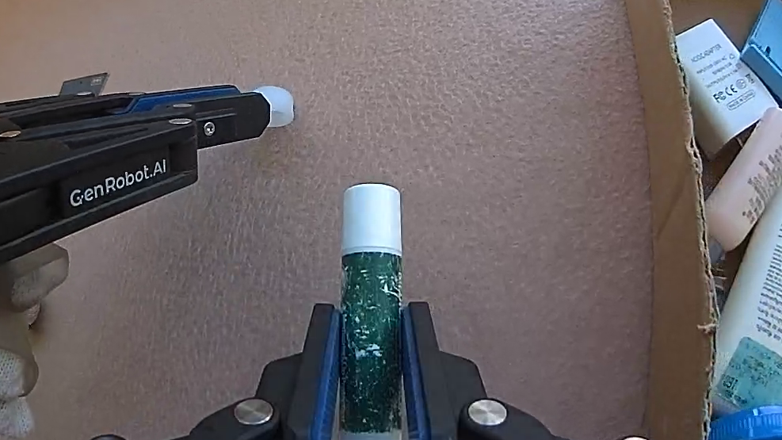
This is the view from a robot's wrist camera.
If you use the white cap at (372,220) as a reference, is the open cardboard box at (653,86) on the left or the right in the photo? Right
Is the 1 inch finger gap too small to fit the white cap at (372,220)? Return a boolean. False
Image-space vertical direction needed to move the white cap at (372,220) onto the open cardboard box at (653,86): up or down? Up
